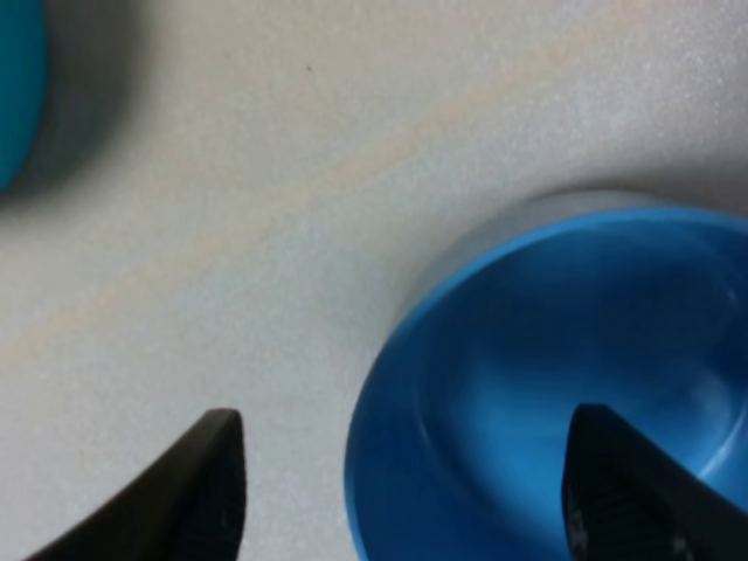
Should you shift left or right to be lined up with the blue bowl @ (549, 387)?
=> right
Give the depth of the blue bowl @ (549, 387) relative to the camera. Round it. Write numbers in words.
=> seven inches
